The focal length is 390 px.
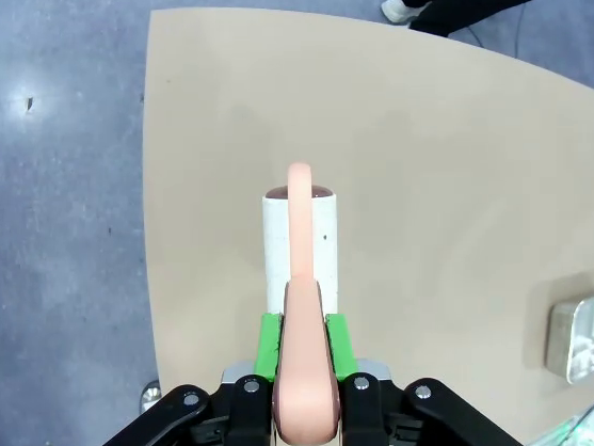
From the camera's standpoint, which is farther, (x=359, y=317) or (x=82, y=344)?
(x=82, y=344)

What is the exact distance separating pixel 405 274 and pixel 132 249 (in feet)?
3.16

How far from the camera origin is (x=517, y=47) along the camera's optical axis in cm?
164.1

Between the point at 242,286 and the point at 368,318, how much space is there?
0.451ft

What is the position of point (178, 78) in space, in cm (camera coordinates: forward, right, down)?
(34.7, -11.5, -14.1)

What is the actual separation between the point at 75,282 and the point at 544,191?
1.24 m

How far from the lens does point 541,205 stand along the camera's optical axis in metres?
0.47

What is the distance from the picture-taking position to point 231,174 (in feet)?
1.18

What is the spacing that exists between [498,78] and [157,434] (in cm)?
54.7

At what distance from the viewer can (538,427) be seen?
18.74 inches

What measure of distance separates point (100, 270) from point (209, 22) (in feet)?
3.22

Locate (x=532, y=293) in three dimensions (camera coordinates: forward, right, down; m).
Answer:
(0.465, 0.329, 0.097)

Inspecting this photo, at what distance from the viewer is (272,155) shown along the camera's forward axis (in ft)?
1.22

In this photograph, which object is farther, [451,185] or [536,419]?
[536,419]

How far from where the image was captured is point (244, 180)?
0.36 meters

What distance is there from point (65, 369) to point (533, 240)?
1.32 metres

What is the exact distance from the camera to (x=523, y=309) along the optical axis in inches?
18.12

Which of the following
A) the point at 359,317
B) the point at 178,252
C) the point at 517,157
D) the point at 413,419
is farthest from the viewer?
the point at 517,157

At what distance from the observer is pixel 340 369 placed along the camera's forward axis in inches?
4.62

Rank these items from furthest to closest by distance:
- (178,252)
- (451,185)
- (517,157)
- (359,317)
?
1. (517,157)
2. (451,185)
3. (359,317)
4. (178,252)

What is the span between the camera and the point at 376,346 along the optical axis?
0.40 m

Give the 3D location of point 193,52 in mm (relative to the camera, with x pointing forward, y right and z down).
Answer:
(351, -103, -169)

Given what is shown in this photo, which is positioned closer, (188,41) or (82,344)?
(188,41)
